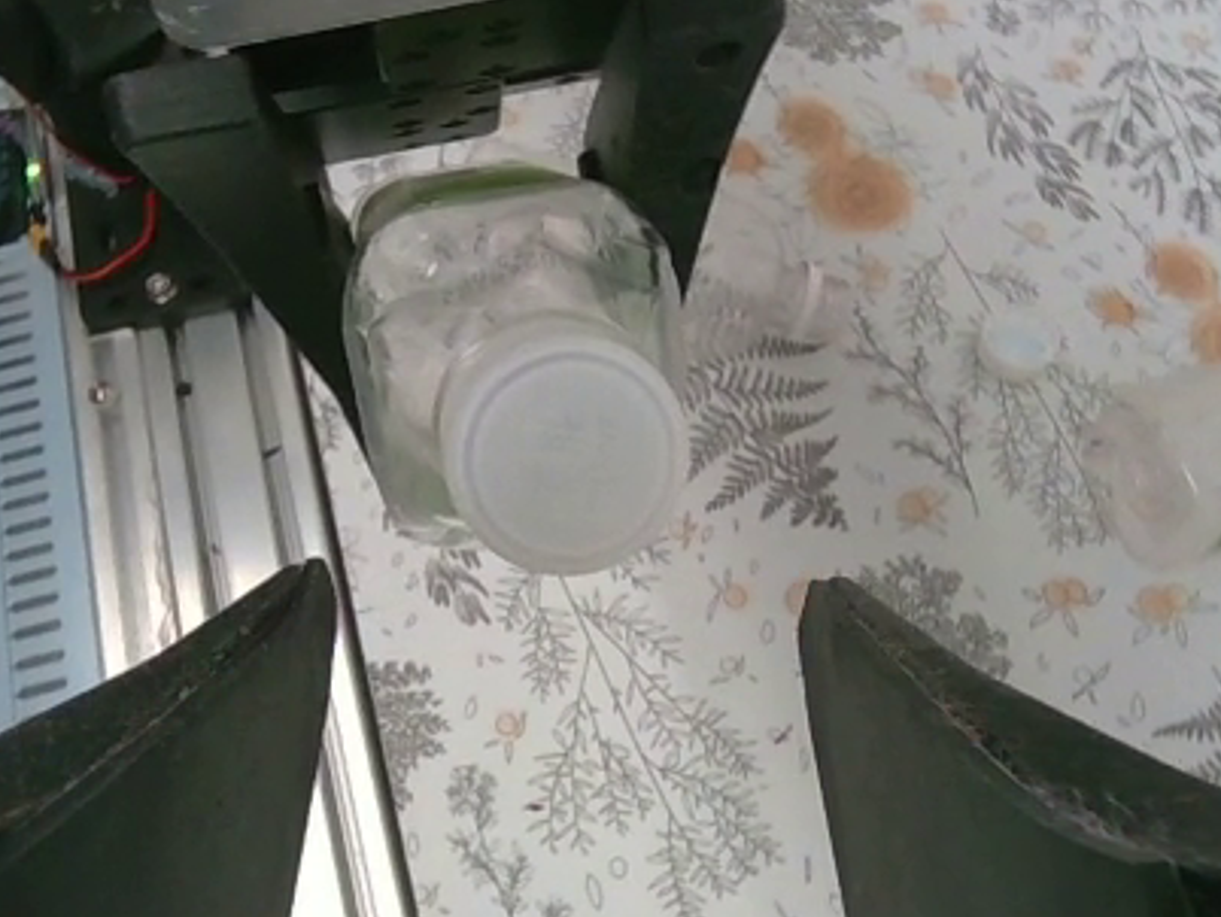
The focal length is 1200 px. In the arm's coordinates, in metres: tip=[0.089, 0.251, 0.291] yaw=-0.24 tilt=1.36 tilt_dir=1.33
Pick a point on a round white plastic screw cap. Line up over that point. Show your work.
Round white plastic screw cap: at (563, 441)
Spot straight below the gripper: (577, 899)
Error right in the image ≈ 0.000 m
Error up in the image ≈ 0.018 m
Image right, in the arm's axes = (cos(yaw), sin(yaw)) = (cos(-0.24), sin(-0.24)) = (0.971, -0.238)
Image up, in the arm's axes = (-sin(yaw), cos(yaw)) = (0.238, 0.971)
Move = error right × image right + error up × image up = 0.000 × (0.971, -0.238) + 0.018 × (0.238, 0.971) = (0.004, 0.017) m
New position = tip + move = (0.089, 0.251) + (0.004, 0.017) = (0.093, 0.268) m
Distance to move = √(0.004² + 0.017²) = 0.017 m
Lined up before moving (within 0.02 m)? 0.017 < 0.02, so yes
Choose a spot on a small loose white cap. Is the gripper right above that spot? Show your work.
Small loose white cap: at (1019, 341)
Spot straight below the gripper: (577, 899)
Error right in the image ≈ 0.179 m
Error up in the image ≈ 0.214 m
Image right, in the arm's axes = (cos(yaw), sin(yaw)) = (cos(-0.24), sin(-0.24)) = (0.971, -0.238)
Image up, in the arm's axes = (-sin(yaw), cos(yaw)) = (0.238, 0.971)
Move = error right × image right + error up × image up = 0.179 × (0.971, -0.238) + 0.214 × (0.238, 0.971) = (0.225, 0.165) m
New position = tip + move = (0.089, 0.251) + (0.225, 0.165) = (0.314, 0.416) m
Distance to move = √(0.225² + 0.165²) = 0.279 m
Lined up (within 0.02 m)? 0.279 ≥ 0.02, so no
